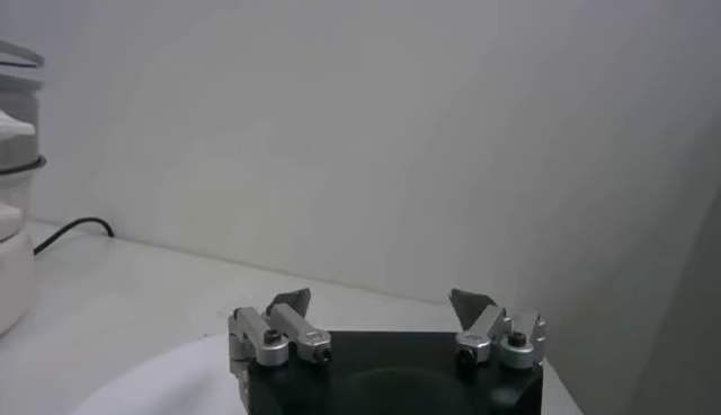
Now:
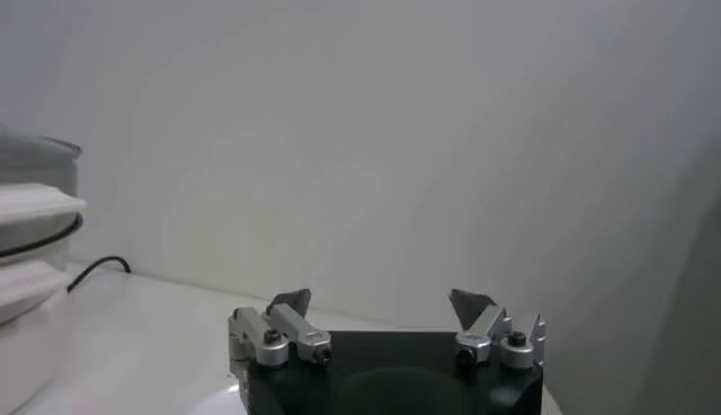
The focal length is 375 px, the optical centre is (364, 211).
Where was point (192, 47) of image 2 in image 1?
out of view
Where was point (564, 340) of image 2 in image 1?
[564, 317]
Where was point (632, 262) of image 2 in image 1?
[638, 235]
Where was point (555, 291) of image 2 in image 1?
[556, 265]
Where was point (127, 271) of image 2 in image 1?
[110, 234]
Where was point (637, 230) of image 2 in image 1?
[644, 202]
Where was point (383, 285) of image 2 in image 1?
[375, 255]
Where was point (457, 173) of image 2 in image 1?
[456, 136]
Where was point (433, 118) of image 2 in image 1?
[431, 77]
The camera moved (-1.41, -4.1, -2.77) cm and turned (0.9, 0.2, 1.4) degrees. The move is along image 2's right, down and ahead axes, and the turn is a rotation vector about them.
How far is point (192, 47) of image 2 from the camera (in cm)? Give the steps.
Match in image 1: out of view, so can't triangulate
Depth by eye ≈ 54.9 cm
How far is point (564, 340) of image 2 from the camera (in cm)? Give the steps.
Match in image 1: (564, 317)
Lens distortion: small
With the camera's turn undone = (564, 317) rotated by (-0.9, -0.2, -1.4) degrees = (566, 318)
Disparity in y = 318 − 340 = -22 px
Pixels from centre = 318 − 211 = 107 px
Depth = (focal length × move down − pixels from centre × move ahead) ÷ disparity = (375 × (-4.1) − 107 × (-2.77)) ÷ (-22) = (-1537.5 − (-296.39)) ÷ (-22) = -1241.11 ÷ (-22) = 56.4 cm
